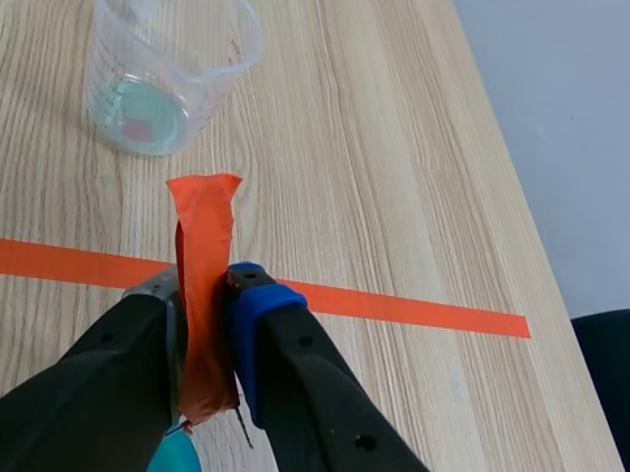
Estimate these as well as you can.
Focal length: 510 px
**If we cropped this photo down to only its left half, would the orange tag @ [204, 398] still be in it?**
Yes.

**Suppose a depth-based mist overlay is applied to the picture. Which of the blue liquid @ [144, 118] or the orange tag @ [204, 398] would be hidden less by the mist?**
The orange tag.

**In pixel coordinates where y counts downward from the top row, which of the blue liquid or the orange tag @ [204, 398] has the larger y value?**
The orange tag.

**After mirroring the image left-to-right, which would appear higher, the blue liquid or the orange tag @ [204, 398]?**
The blue liquid.

